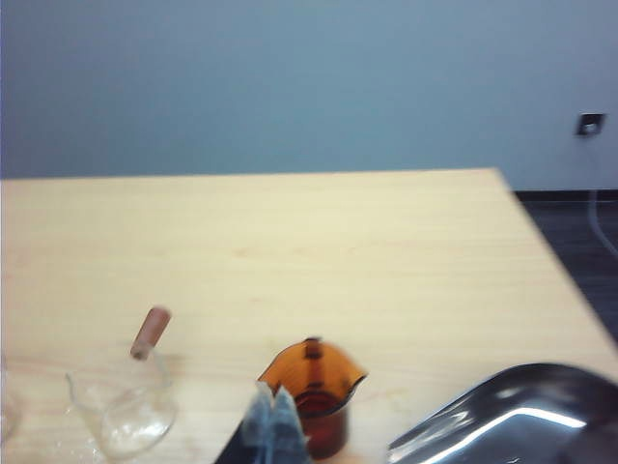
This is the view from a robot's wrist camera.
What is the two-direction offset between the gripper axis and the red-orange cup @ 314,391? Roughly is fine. The gripper should go 1 centimetre right and 20 centimetres down.
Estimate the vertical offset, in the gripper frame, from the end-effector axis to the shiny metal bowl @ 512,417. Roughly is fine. You'd move 17 centimetres down.
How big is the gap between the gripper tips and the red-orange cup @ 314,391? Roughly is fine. It's 25 centimetres.
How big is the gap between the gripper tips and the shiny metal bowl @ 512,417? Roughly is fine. It's 25 centimetres.
